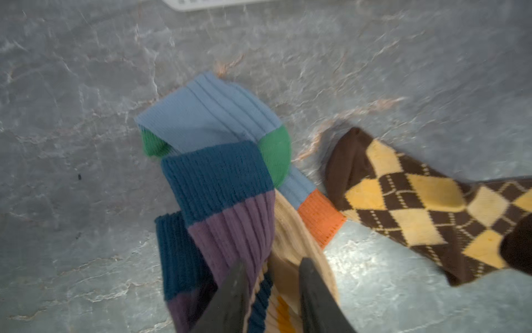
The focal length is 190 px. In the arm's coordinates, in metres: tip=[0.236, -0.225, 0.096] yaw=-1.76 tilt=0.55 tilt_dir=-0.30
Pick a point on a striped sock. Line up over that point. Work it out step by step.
Striped sock: pixel (230, 219)
Spot straight below the gripper: (267, 263)
Gap right in the picture ≈ -0.021 m
Gap up in the picture ≈ 0.023 m
Picture right, in the arm's axes = (cos(yaw), sin(yaw)) = (cos(-1.76), sin(-1.76)) = (-0.188, -0.982)
Picture up, in the arm's axes = (-sin(yaw), cos(yaw)) = (0.982, -0.188)
Move = gap right × picture right + gap up × picture up = -0.021 × (-0.188, -0.982) + 0.023 × (0.982, -0.188) = (0.027, 0.016) m
Target = tip + move = (0.236, -0.225) + (0.027, 0.016) = (0.263, -0.209) m
Distance to move = √(0.027² + 0.016²) = 0.031 m
Already lined up (within 0.02 m)? 0.031 ≥ 0.02, so no
